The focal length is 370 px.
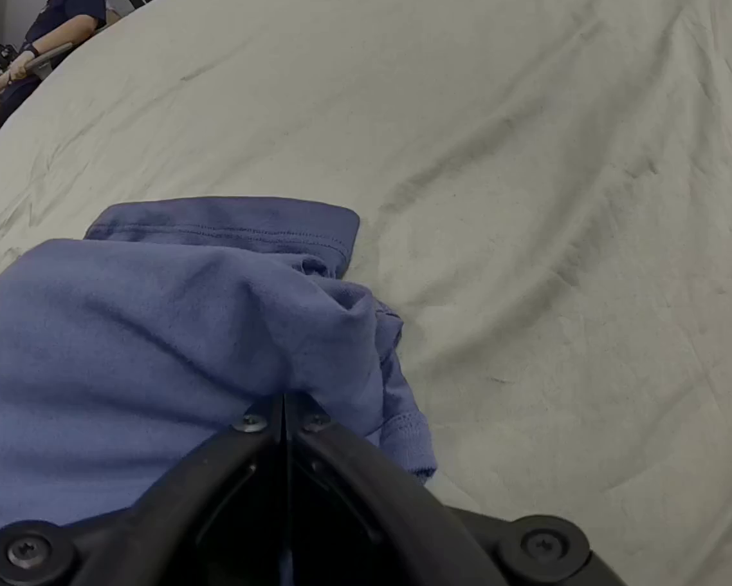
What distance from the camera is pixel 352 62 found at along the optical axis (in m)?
0.197

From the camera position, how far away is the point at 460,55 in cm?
17.4

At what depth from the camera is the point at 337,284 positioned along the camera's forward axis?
0.154 m

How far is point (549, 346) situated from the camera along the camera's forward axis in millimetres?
105

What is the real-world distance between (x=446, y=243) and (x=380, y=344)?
0.044 meters

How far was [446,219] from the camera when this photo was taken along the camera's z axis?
0.436ft

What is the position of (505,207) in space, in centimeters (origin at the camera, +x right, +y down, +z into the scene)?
(5.2, -3.0, 12.8)

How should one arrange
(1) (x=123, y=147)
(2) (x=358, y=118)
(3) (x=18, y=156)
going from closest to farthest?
(2) (x=358, y=118) < (1) (x=123, y=147) < (3) (x=18, y=156)

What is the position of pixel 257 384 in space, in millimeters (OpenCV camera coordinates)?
(-46, 41, 153)

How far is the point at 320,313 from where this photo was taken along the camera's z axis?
14.6 cm

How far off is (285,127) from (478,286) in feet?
0.449

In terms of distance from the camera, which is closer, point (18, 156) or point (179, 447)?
point (179, 447)

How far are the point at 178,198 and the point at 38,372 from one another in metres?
0.127

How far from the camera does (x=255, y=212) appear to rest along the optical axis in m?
0.160

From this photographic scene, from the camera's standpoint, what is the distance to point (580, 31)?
15.9 centimetres

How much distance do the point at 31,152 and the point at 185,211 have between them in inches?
17.23

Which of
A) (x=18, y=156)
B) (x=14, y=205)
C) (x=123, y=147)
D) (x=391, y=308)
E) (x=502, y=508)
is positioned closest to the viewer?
(x=502, y=508)

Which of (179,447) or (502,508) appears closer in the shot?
(502,508)

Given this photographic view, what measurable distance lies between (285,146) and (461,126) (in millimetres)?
89

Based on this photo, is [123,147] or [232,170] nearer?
[232,170]

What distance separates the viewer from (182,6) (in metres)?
0.469

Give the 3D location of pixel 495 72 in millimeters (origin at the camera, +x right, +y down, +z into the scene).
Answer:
(73, -109, 161)

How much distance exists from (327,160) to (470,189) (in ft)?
0.225
